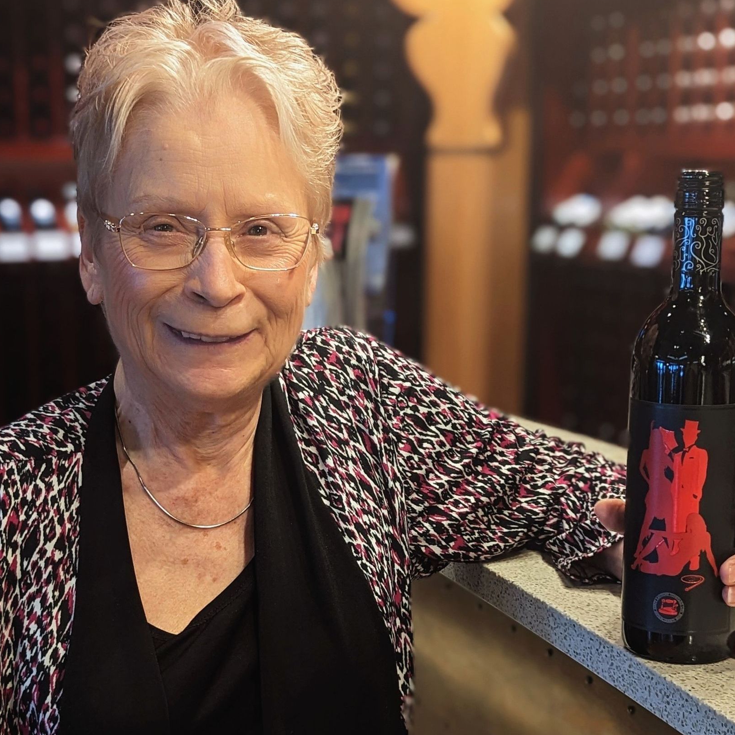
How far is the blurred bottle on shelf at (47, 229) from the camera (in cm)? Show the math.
Endpoints: (45, 198), (49, 260)
Real size ≈ 30.1 cm
Size in the image = √((49 − 45)² + (260 − 198)²) = 62 px
Focal length ≈ 1010 px
Distance from the camera = focal length × real size ÷ size in the image = 1010 × 30.1 ÷ 62 = 490.3 cm
